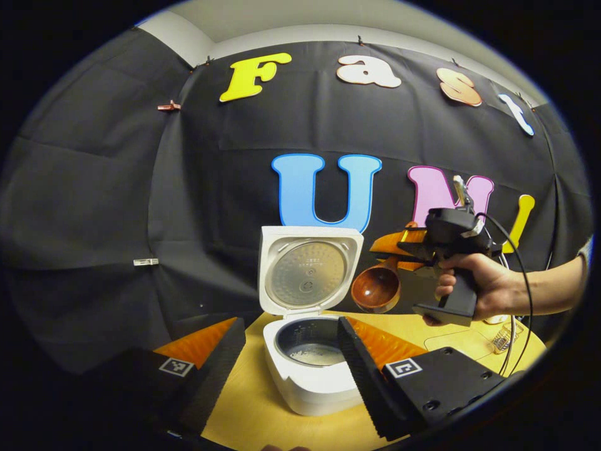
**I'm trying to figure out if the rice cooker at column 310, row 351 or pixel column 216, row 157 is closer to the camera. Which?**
The rice cooker at column 310, row 351 is nearer.

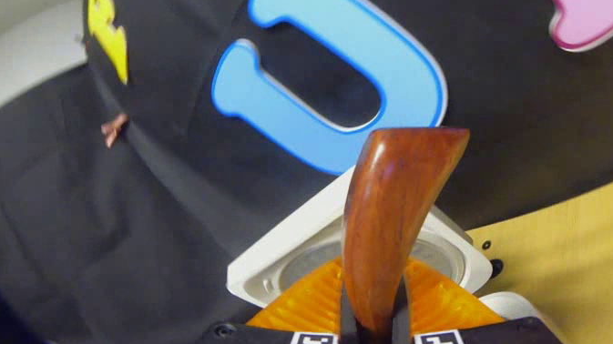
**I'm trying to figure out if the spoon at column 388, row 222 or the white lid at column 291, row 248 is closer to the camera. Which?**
The spoon is nearer.

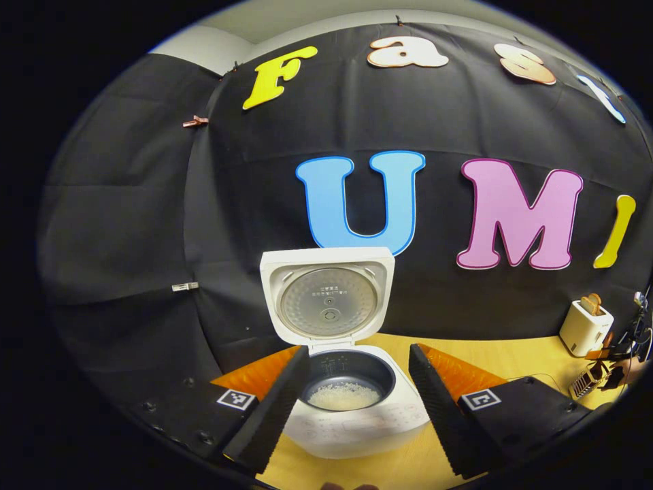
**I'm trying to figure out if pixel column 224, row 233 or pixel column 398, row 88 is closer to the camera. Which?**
Pixel column 398, row 88 is nearer.

